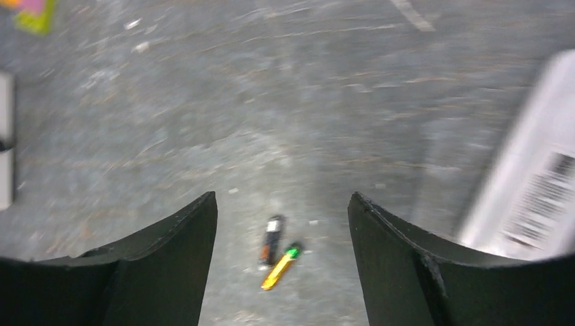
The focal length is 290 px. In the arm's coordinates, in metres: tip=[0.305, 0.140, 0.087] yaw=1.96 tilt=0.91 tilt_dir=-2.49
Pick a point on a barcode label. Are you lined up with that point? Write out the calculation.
Barcode label: pixel (536, 191)
Where the gripper would land if lowered straight down: (316, 184)
Gap right in the image: about 0.131 m
Gap up in the image: about 0.001 m
Image right, in the arm's axes = (cos(yaw), sin(yaw)) = (cos(1.96), sin(1.96)) = (-0.379, 0.925)
Image up, in the arm's axes = (-sin(yaw), cos(yaw)) = (-0.925, -0.379)
Move = gap right * image right + gap up * image up = 0.131 * (-0.379, 0.925) + 0.001 * (-0.925, -0.379) = (-0.051, 0.121) m
Goal = tip + move = (0.305, 0.140) + (-0.051, 0.121) = (0.254, 0.261) m
Length of the move = sqrt((-0.051)^2 + 0.121^2) = 0.131 m
Lined up (within 0.02 m)? 0.131 >= 0.02, so no
